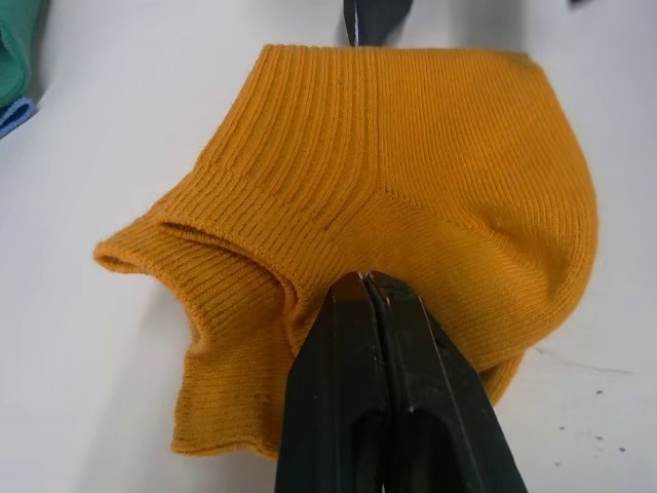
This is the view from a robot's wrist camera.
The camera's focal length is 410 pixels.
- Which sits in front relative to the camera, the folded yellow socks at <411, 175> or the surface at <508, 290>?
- the surface at <508, 290>
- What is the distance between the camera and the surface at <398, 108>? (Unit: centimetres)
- about 11.9 cm
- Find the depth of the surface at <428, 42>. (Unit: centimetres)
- about 15.5 cm
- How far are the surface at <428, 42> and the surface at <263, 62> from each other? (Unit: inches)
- about 2.8 in
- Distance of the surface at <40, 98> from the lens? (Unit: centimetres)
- about 16.5 cm
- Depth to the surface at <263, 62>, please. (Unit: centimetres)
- about 12.0 cm
